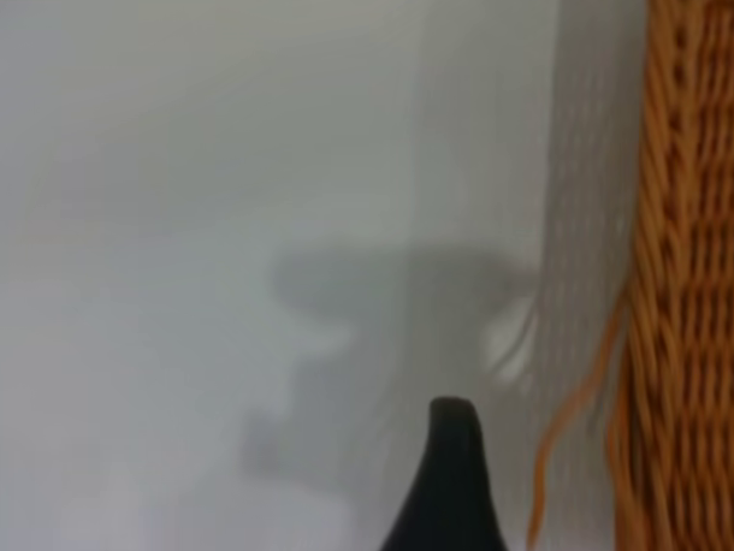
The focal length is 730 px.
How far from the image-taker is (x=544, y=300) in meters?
0.311

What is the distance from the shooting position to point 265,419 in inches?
12.28

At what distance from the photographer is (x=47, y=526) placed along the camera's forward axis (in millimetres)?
312

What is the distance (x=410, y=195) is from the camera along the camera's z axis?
32.0 cm

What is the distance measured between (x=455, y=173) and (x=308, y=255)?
2.87 inches

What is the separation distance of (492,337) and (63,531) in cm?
19.7

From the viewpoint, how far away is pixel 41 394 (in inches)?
12.54

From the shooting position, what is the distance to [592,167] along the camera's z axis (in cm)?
31.6

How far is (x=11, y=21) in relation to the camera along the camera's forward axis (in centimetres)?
34.0

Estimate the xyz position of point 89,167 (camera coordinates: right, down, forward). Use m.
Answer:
(-0.122, -0.047, 0.329)

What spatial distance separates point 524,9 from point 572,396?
0.169 meters

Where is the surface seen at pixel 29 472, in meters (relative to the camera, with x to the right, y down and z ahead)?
(-0.142, 0.083, 0.315)

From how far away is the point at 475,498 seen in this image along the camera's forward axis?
9.7cm

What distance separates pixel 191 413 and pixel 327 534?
76 mm

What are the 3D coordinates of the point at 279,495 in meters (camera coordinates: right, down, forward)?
(-0.036, 0.092, 0.308)

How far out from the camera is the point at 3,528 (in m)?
0.313

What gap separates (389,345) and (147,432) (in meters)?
0.109

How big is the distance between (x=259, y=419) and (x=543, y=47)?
0.202m
